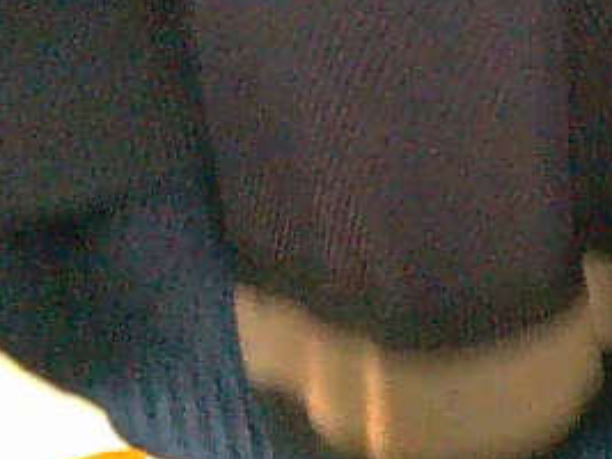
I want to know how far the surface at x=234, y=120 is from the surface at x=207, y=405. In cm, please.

4.0 cm.

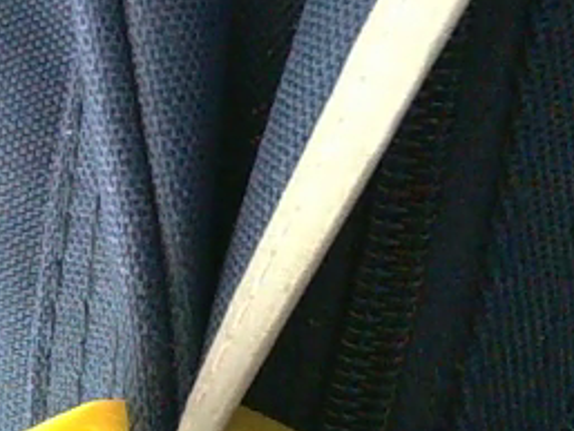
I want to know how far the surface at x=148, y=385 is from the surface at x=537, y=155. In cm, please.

4.6 cm.

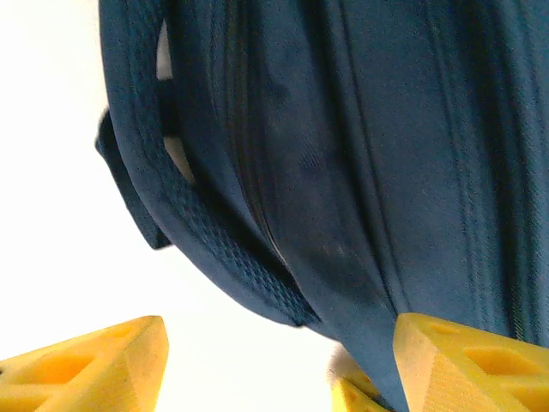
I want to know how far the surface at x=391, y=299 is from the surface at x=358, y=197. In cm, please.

5.0 cm.

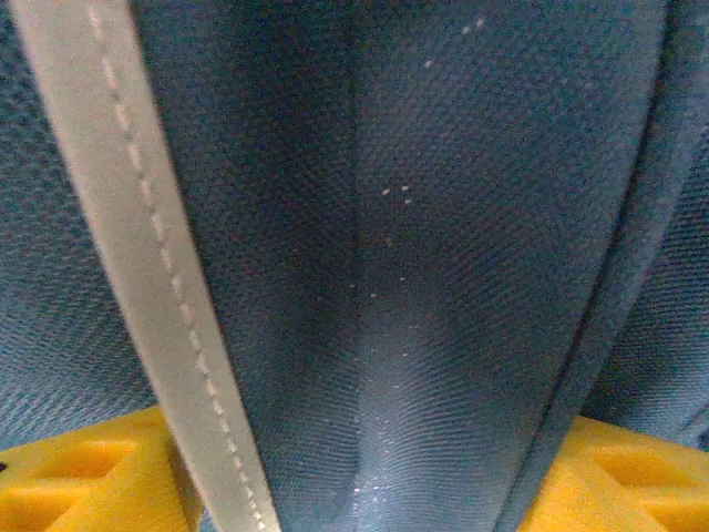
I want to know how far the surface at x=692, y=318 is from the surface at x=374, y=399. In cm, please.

5.4 cm.

